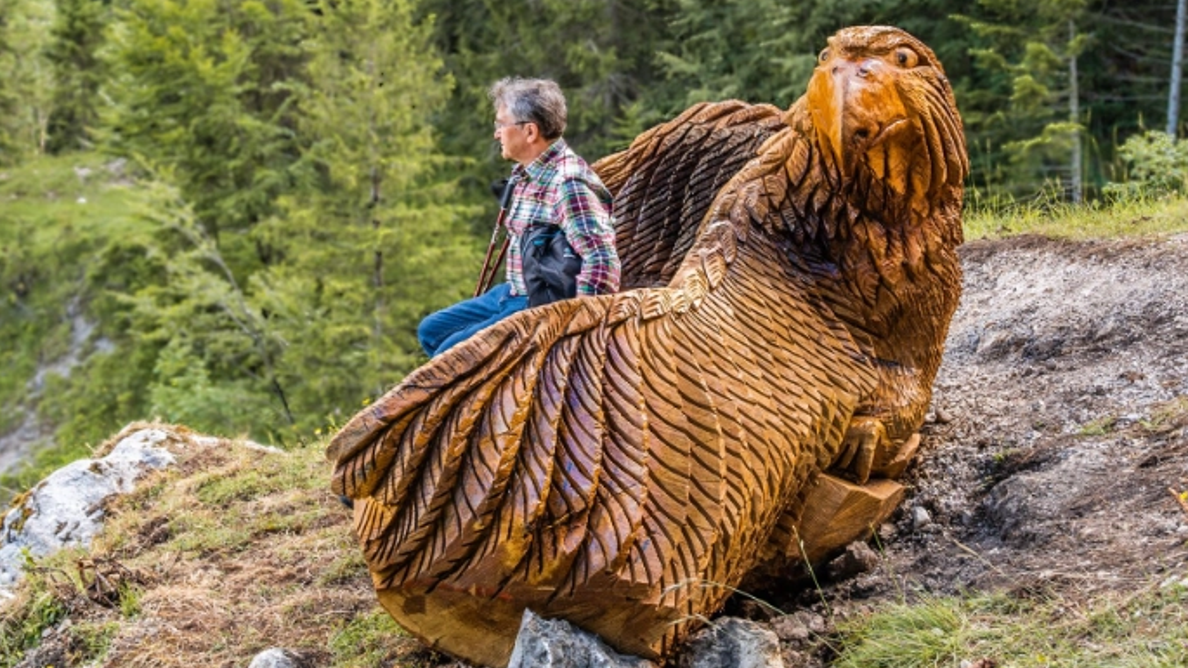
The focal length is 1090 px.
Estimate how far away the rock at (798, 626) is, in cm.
410.9
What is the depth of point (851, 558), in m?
4.422
